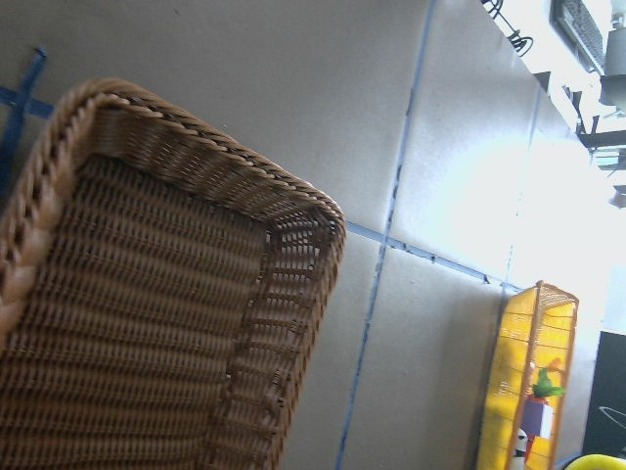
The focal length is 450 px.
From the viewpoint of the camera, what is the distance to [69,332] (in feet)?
1.02

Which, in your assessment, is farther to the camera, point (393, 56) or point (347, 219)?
point (393, 56)

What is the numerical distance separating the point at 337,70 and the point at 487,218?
0.49 metres

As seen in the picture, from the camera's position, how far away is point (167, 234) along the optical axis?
1.191 feet

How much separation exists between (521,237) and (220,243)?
849mm

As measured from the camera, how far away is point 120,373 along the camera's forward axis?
0.34 metres

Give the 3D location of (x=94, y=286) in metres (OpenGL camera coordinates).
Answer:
(-0.156, -0.035, -0.324)

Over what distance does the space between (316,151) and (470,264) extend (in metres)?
0.47

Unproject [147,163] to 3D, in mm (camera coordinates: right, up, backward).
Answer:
(-123, 55, -338)

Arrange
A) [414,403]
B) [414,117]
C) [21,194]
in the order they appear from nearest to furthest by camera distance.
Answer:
[21,194]
[414,117]
[414,403]

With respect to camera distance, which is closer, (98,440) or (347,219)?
(98,440)

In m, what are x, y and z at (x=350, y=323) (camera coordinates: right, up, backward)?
(0.049, -0.113, -0.597)

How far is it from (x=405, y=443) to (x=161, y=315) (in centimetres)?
51.2

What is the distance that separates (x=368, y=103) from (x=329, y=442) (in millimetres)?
434

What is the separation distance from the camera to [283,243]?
435 millimetres

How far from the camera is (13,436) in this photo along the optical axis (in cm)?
29.1

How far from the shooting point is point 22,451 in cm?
29.6

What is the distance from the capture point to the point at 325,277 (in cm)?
40.6

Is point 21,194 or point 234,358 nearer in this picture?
point 21,194

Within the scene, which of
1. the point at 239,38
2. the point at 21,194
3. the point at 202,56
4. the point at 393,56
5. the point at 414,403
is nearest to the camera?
the point at 21,194

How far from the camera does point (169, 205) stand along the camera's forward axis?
14.25 inches

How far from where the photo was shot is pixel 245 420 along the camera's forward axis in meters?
0.40

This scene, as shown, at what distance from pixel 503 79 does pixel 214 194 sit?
0.74 meters
